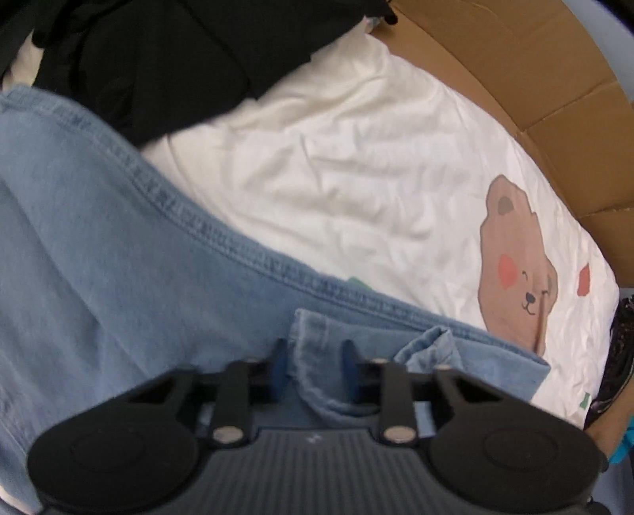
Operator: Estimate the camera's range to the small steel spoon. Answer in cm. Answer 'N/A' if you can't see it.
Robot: N/A
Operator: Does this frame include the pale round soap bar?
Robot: No
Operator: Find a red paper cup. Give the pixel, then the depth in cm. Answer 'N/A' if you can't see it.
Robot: N/A
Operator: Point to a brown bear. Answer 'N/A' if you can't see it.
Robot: 515,269
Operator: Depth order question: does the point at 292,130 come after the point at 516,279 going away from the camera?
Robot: No
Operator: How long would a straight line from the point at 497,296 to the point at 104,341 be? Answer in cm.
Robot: ~31.8 cm
